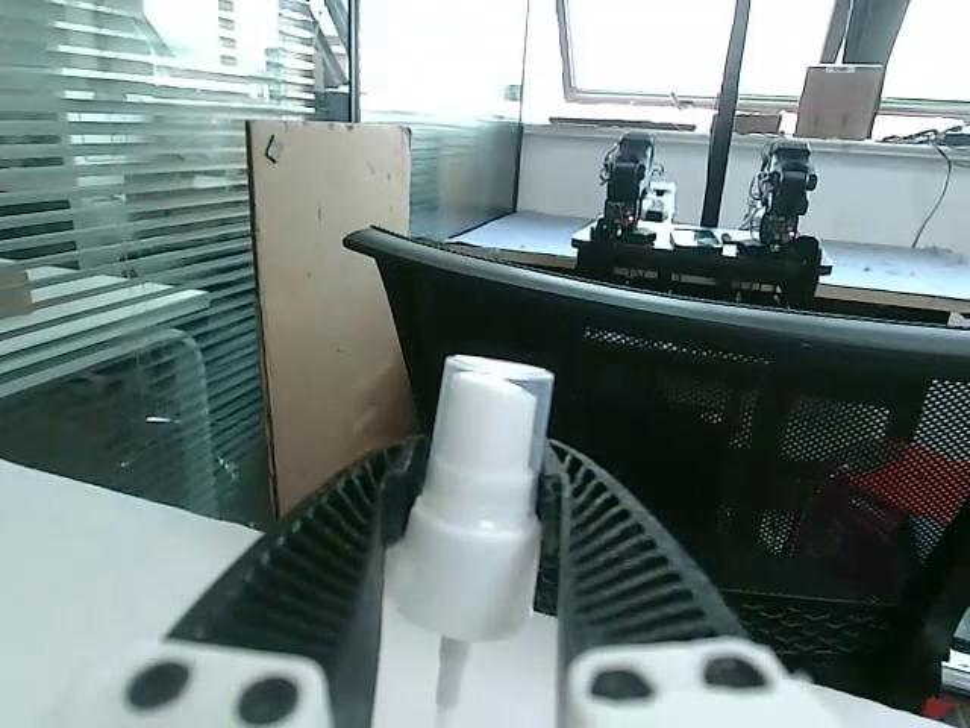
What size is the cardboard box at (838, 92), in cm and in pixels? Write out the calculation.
True size: about 20.0 cm
Edge pixels: (837, 137), (840, 64)
Size in pixels = sqrt((840 - 837)^2 + (137 - 64)^2) = 73 px
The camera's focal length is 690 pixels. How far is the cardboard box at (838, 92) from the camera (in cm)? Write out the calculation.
Depth = focal length * true size / size in pixels = 690 * 20.0 / 73 = 189.0 cm
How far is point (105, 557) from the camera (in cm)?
48.9
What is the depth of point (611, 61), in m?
2.172
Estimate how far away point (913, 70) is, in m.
1.983
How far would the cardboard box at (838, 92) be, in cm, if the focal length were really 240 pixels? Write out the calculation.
Depth = focal length * true size / size in pixels = 240 * 20.0 / 73 = 65.8 cm
